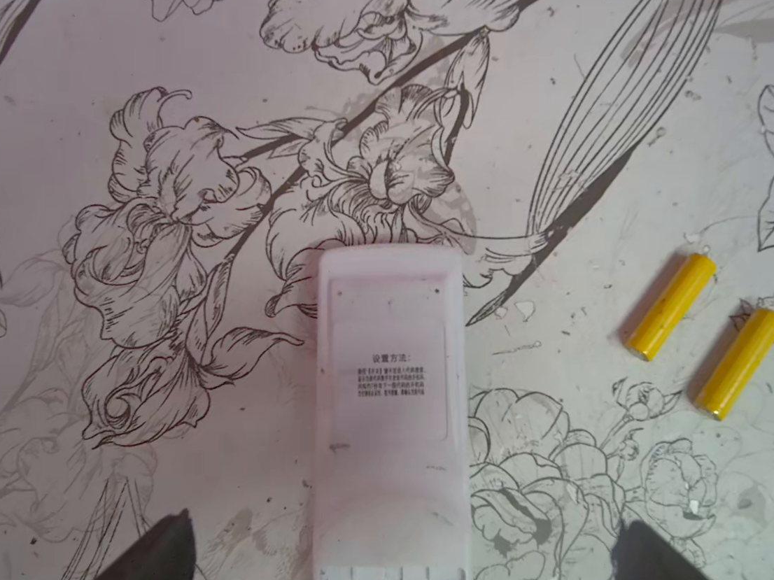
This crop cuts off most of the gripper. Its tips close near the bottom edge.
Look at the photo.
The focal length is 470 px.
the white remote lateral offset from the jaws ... 0.2 cm left
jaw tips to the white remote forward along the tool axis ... 6.4 cm
